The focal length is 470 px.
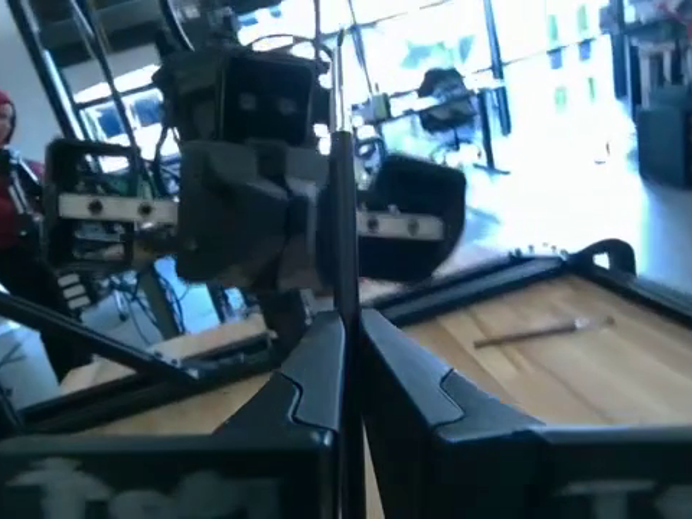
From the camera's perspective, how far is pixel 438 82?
4397mm

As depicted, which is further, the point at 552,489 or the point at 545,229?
the point at 545,229

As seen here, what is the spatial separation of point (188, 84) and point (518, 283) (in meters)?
0.487

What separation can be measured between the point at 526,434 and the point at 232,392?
21.49 inches

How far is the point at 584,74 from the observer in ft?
14.294

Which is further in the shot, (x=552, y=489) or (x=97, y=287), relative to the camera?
(x=97, y=287)

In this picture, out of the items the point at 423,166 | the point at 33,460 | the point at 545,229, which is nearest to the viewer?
the point at 33,460

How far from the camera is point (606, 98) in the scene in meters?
4.336

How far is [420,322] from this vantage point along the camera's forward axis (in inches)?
23.42

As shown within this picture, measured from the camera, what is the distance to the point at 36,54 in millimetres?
1405

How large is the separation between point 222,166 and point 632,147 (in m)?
4.197

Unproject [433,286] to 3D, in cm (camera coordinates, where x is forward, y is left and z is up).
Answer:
(64.2, -11.6, -3.6)

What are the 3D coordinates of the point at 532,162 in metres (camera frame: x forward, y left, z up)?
(4.352, -1.681, 0.882)

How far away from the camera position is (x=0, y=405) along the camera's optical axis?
507mm

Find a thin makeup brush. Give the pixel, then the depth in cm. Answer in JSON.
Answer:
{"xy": [342, 229], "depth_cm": 11.6}

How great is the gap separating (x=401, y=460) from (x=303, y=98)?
0.613 ft

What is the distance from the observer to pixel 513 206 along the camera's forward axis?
11.062ft

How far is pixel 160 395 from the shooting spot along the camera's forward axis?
1.811 feet
